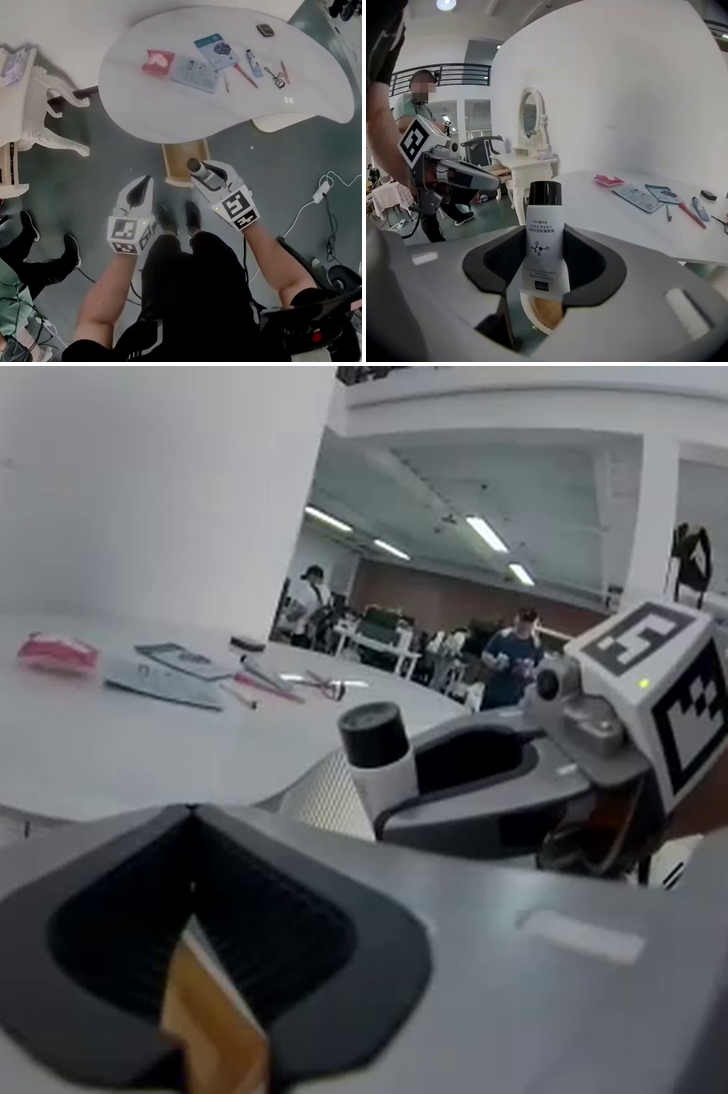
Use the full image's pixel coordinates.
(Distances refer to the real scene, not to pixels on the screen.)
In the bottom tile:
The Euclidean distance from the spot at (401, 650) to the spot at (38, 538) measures 555.2 cm.
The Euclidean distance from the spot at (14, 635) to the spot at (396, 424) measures 328.0 cm.
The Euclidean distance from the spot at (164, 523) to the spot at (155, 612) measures 21.0 cm.
